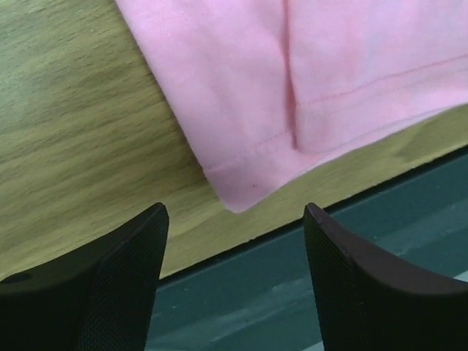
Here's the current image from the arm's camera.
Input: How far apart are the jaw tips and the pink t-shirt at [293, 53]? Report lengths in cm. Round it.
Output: 7
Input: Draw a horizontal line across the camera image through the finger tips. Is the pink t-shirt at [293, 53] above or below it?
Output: above
